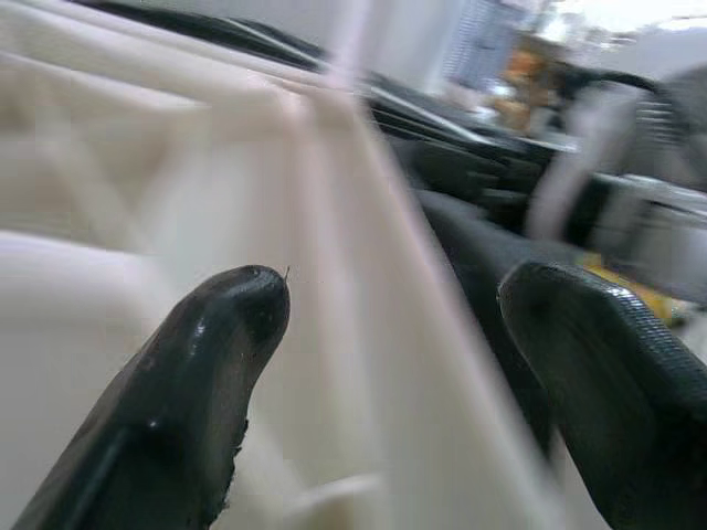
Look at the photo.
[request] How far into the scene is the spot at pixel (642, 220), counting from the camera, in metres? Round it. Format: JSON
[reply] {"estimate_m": 0.21}
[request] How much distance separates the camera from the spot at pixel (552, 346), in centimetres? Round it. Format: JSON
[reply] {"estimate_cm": 8}
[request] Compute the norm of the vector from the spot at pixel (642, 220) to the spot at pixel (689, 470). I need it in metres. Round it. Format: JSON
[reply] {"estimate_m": 0.19}
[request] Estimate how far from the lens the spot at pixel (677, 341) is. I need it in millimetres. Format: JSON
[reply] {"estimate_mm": 65}
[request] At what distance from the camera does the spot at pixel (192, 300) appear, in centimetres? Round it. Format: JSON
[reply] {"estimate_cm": 7}
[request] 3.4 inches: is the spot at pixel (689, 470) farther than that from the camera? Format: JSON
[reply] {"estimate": false}
